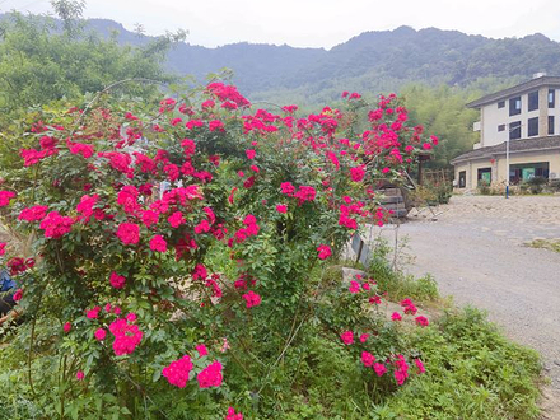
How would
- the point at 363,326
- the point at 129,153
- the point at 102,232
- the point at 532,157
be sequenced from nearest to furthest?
the point at 102,232 < the point at 129,153 < the point at 363,326 < the point at 532,157

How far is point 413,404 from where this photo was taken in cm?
230

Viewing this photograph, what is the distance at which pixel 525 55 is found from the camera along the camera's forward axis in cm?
4813

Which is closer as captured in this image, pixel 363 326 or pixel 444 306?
pixel 363 326

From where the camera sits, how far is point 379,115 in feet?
13.3

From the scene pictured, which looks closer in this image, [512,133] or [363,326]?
[363,326]

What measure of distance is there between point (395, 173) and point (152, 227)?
8.93 feet

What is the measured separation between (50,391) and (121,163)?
1121 millimetres

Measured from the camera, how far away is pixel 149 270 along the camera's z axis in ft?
4.92

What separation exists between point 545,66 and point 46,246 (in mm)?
54417

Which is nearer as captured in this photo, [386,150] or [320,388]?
[320,388]

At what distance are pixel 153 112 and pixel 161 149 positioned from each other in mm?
351

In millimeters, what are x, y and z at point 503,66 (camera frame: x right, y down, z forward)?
(26046, -16869, 48504)

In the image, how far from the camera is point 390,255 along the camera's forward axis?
5.63 metres

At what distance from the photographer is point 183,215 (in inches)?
59.0

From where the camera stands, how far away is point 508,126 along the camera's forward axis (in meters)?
25.6

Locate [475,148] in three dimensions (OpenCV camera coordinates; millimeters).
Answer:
(13136, -4197, 27797)

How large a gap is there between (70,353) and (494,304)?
4.17m

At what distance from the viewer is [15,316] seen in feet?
8.05

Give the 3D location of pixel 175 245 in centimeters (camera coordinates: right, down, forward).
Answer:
(-43, 14, 155)

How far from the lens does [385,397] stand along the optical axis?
233cm

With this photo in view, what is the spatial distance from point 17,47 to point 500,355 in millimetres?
11803

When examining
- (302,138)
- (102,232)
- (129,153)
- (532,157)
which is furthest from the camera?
(532,157)
